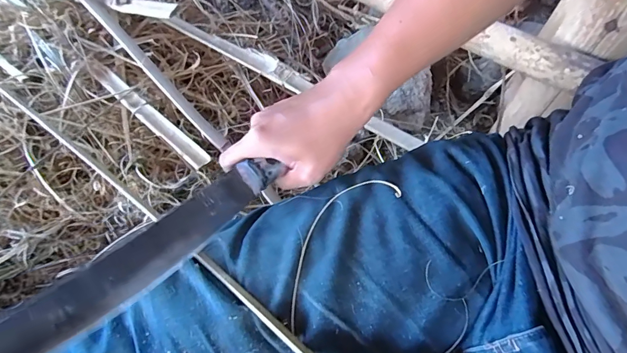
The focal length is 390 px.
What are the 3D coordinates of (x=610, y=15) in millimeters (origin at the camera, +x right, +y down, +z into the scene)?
(290, -157, 377)

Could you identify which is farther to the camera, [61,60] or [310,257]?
[61,60]

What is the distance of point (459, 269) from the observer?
0.29 m

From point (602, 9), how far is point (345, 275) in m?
0.36

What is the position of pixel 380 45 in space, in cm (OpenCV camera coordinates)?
(5.4, -10.6, 31.1)

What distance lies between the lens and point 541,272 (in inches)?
10.68

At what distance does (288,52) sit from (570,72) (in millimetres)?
416

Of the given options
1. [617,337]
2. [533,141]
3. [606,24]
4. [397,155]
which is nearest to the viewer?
[617,337]

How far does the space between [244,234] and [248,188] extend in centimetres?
3.9

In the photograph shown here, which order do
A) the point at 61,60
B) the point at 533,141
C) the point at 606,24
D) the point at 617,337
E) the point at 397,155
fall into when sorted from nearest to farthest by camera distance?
the point at 617,337 → the point at 533,141 → the point at 606,24 → the point at 61,60 → the point at 397,155

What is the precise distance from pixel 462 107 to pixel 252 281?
541mm

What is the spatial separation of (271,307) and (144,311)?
0.10 meters

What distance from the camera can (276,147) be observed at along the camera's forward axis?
0.32 meters

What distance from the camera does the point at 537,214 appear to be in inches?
11.40

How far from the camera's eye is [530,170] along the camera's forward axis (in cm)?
31.4

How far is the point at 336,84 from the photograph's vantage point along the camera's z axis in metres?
0.32

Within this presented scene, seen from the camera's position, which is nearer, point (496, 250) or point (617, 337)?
point (617, 337)

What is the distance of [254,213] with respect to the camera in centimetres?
35.6

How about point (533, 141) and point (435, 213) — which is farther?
point (533, 141)

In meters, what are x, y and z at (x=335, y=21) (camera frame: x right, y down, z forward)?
(0.041, -0.286, 0.716)

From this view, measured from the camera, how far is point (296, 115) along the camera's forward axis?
32.0 centimetres

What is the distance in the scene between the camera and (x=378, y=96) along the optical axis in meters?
0.32

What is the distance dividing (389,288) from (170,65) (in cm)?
46.4
